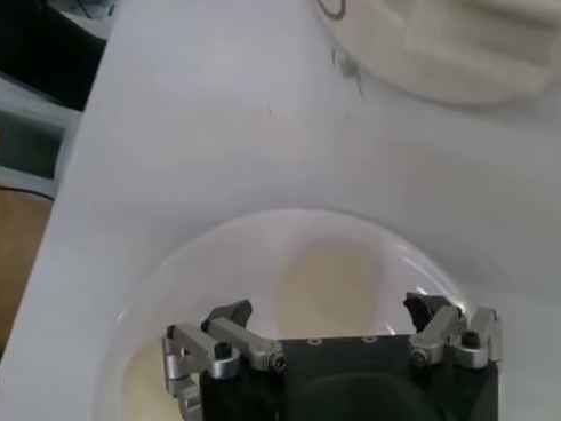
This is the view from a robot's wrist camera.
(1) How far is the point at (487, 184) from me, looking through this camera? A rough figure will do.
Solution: Approx. 33 centimetres
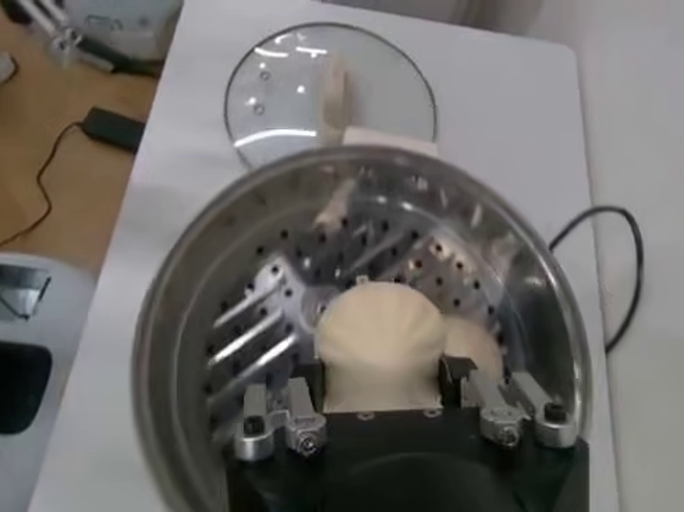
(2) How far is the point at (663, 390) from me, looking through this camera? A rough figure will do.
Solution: Approx. 44 centimetres
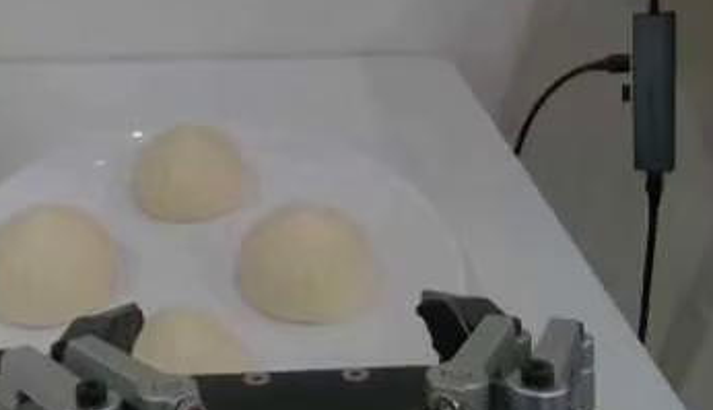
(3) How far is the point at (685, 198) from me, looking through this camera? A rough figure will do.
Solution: Approx. 74 centimetres
